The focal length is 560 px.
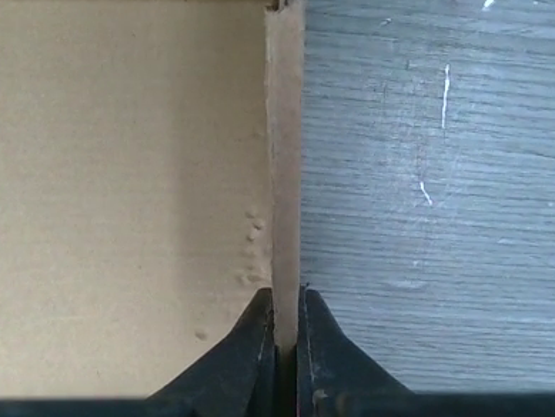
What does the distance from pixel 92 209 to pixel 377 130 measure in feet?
0.263

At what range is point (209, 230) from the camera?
0.157 m

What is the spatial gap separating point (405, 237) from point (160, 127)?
75 mm

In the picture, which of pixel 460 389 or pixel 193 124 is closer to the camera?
pixel 193 124

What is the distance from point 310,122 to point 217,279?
5.2 cm

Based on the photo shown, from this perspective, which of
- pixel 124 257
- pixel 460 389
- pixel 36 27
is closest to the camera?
pixel 36 27

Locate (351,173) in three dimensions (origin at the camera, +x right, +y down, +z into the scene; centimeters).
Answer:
(2.0, -0.9, 15.4)

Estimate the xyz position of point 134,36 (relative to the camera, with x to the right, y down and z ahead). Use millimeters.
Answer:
(-35, -42, 140)

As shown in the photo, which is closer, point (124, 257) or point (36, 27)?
point (36, 27)

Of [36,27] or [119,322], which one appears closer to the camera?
[36,27]

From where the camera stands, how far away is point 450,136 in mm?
151

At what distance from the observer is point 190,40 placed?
0.459 ft

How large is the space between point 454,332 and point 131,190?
0.107m

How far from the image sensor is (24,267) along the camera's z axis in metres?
0.160

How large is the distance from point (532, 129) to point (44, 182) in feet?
0.434

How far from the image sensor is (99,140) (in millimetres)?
148

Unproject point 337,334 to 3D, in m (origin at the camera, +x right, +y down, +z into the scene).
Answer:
(0.012, 0.024, 0.106)

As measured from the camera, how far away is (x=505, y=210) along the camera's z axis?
0.520 feet

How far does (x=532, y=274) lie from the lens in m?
0.166

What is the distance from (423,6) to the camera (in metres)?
0.139

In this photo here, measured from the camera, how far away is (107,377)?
17.2cm

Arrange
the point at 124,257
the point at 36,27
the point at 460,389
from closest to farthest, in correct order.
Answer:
the point at 36,27 → the point at 124,257 → the point at 460,389

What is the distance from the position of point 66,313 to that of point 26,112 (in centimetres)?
5.9
